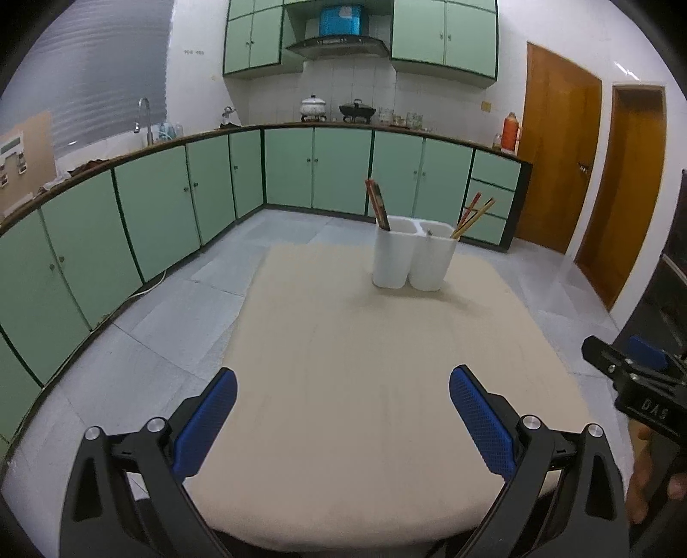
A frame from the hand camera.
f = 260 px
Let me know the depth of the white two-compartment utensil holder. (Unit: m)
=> 0.46
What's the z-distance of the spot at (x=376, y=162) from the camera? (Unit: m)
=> 1.78
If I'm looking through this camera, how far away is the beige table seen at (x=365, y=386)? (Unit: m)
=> 0.33
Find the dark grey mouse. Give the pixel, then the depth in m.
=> Not in frame
